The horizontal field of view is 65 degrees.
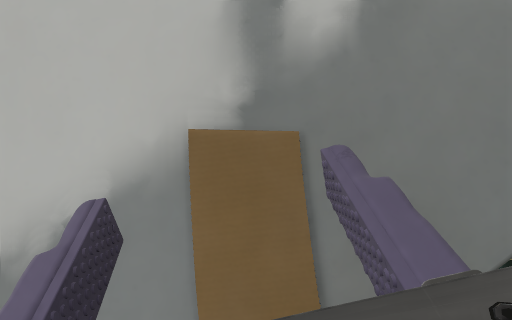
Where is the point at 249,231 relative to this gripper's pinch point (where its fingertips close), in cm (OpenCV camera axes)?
(1.0, 2.2, 5.0)

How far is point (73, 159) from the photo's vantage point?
218 millimetres

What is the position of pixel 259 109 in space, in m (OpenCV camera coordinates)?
(0.002, -0.027, 0.219)

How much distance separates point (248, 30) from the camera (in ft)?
0.753

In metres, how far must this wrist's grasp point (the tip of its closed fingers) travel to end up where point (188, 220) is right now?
0.062

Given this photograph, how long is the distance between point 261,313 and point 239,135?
0.292 ft

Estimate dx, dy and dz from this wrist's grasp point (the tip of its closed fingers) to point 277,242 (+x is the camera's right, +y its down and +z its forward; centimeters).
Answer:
(2.4, 2.7, 4.8)

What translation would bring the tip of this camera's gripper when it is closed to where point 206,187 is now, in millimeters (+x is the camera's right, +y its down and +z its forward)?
(-12, 1, 56)

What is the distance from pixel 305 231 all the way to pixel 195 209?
5.6 centimetres

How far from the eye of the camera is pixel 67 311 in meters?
0.104

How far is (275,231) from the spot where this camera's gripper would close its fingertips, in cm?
5.9

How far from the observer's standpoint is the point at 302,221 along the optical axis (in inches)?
7.92

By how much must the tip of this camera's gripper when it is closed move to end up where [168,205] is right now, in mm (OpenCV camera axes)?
(-31, 10, 58)

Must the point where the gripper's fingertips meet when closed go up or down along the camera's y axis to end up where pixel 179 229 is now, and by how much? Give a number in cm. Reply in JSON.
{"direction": "down", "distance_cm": 2.2}

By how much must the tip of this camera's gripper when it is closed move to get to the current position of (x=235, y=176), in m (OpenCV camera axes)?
(0.003, -0.005, 0.057)

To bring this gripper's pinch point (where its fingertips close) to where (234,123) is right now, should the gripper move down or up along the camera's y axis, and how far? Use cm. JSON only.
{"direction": "up", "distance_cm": 3.3}

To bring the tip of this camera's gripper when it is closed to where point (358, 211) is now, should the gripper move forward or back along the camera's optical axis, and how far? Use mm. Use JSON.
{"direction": "back", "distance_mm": 44}

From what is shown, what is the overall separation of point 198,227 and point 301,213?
0.171 feet

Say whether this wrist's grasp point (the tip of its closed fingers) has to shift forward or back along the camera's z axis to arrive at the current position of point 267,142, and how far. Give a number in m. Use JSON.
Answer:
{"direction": "forward", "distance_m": 0.060}

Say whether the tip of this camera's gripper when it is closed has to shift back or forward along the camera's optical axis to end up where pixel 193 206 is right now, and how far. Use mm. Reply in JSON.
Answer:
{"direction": "forward", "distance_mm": 55}
